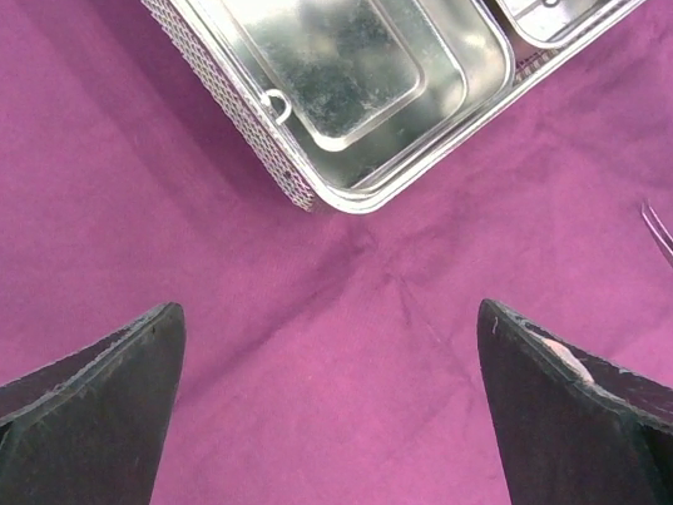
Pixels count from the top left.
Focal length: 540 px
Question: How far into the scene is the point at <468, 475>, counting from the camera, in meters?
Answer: 0.356

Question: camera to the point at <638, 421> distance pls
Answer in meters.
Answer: 0.071

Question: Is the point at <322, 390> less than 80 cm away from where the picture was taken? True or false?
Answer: True

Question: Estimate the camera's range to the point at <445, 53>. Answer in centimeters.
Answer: 37.1

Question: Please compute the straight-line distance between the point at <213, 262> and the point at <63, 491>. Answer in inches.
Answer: 9.4

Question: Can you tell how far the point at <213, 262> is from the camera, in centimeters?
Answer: 31.7

